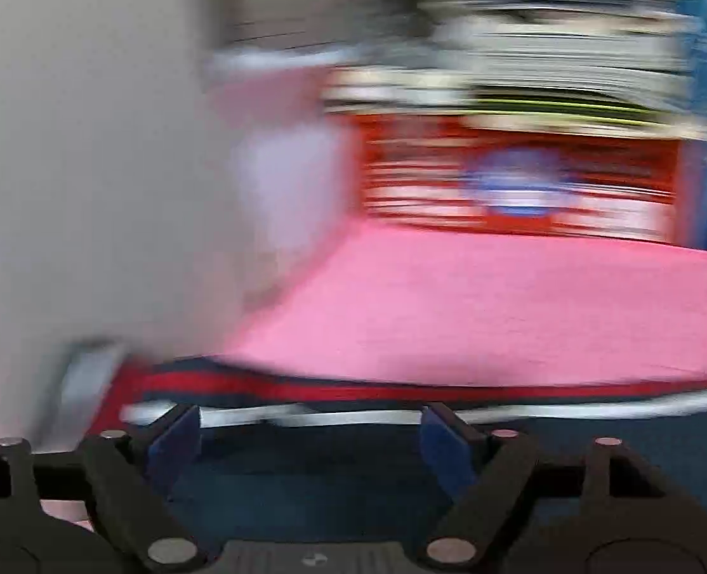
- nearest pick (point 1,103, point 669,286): point 1,103
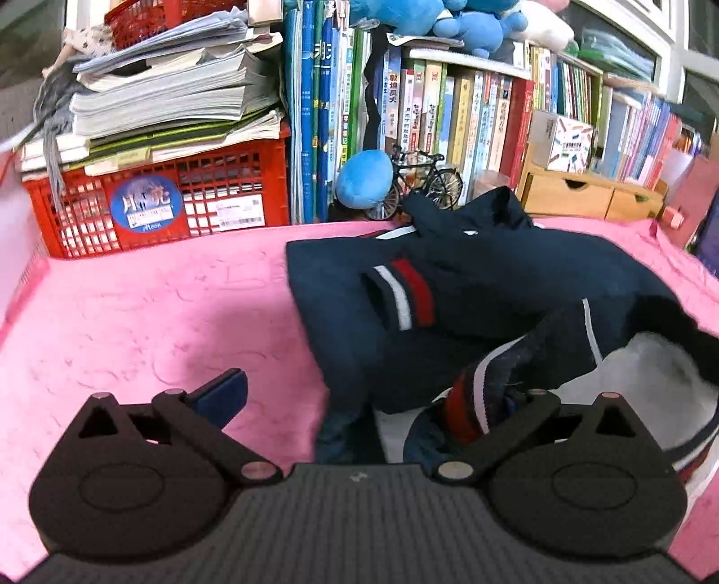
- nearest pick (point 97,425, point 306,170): point 97,425
